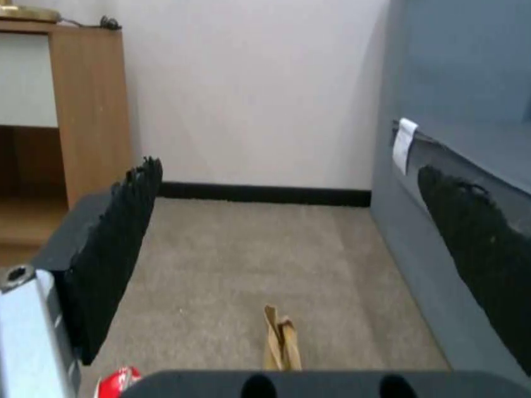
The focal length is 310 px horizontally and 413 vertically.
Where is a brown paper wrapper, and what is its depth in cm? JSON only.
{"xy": [282, 354], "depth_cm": 54.0}
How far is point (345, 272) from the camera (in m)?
0.805
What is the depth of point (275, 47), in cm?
101.6
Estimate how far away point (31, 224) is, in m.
0.788
